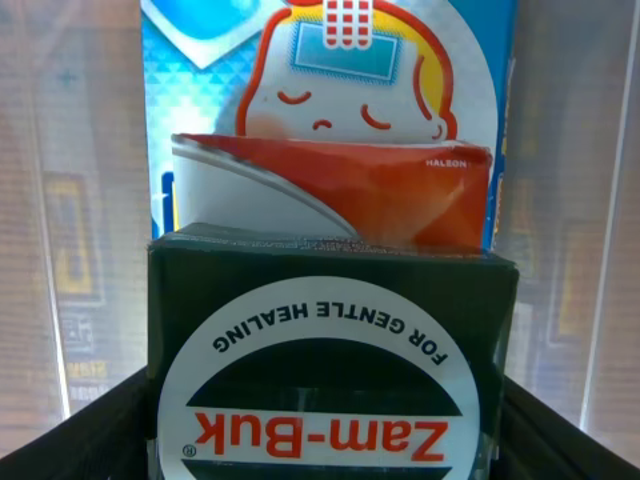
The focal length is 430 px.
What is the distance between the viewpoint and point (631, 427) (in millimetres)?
175

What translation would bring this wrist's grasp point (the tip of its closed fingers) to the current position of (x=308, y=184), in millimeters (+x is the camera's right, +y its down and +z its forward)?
(-3, -47, 3)

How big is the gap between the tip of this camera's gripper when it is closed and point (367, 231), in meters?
0.038

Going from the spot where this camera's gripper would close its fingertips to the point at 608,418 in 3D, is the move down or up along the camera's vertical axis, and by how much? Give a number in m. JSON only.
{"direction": "down", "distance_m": 0.038}

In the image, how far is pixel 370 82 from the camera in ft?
0.395

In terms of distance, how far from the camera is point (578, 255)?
0.530 feet

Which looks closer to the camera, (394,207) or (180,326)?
(180,326)

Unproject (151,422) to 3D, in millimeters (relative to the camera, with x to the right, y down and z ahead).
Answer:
(-29, 31, 73)

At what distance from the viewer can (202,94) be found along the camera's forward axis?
0.121m

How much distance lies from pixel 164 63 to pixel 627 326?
18.9 cm

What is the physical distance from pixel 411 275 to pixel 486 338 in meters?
0.017

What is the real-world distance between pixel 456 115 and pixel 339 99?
0.034m

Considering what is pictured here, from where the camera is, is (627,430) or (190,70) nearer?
(190,70)

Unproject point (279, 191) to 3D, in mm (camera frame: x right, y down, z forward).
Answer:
(-9, -11, 98)

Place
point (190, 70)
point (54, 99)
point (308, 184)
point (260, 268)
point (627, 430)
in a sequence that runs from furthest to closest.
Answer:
point (627, 430)
point (54, 99)
point (190, 70)
point (308, 184)
point (260, 268)

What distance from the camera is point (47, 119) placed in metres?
0.154

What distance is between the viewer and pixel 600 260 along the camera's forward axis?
6.37 inches

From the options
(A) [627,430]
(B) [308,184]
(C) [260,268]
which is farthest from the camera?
(A) [627,430]

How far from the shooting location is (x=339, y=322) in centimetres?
7.0

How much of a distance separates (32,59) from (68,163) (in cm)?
3.7

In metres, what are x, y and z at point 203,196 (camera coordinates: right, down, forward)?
(-0.027, -0.010, 0.099)

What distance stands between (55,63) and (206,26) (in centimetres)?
6.9

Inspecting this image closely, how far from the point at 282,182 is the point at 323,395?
0.048m

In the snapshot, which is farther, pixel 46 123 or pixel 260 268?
pixel 46 123

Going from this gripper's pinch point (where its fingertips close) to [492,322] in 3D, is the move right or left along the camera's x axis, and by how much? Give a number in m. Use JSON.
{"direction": "right", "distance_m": 0.029}

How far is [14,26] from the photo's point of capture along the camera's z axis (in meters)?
0.148

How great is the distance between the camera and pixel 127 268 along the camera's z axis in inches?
6.46
